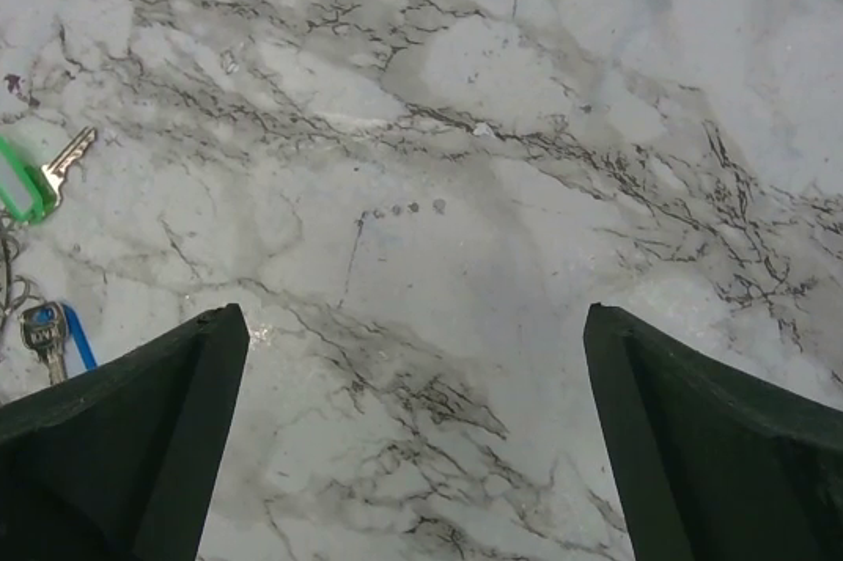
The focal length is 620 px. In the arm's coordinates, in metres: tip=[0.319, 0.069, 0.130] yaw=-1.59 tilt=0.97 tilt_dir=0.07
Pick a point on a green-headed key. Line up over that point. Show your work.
Green-headed key: at (14, 178)
Where the gripper would land: (461, 314)
Offset right in the image ≈ -0.218 m
Offset up in the image ≈ 0.068 m
Image right, in the arm's axes = (cos(yaw), sin(yaw)) = (cos(-1.59), sin(-1.59)) = (-0.019, -1.000)
Image up, in the arm's axes = (-sin(yaw), cos(yaw)) = (1.000, -0.019)
Move = offset right * image right + offset up * image up = -0.218 * (-0.019, -1.000) + 0.068 * (1.000, -0.019) = (0.072, 0.217) m
New position = tip + move = (0.319, 0.069) + (0.072, 0.217) = (0.391, 0.286) m
Length of the move = sqrt(0.072^2 + 0.217^2) = 0.229 m
Lined up before the move (within 0.02 m)? 0.229 >= 0.02, so no
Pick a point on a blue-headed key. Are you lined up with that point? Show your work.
Blue-headed key: at (54, 338)
Where the gripper would land: (461, 314)
Offset right in the image ≈ -0.196 m
Offset up in the image ≈ -0.010 m
Image right, in the arm's axes = (cos(yaw), sin(yaw)) = (cos(-1.59), sin(-1.59)) = (-0.019, -1.000)
Image up, in the arm's axes = (-sin(yaw), cos(yaw)) = (1.000, -0.019)
Move = offset right * image right + offset up * image up = -0.196 * (-0.019, -1.000) + (-0.010) * (1.000, -0.019) = (-0.006, 0.196) m
New position = tip + move = (0.319, 0.069) + (-0.006, 0.196) = (0.313, 0.265) m
Length of the move = sqrt((-0.006)^2 + 0.196^2) = 0.196 m
Lined up (within 0.02 m)? 0.196 >= 0.02, so no
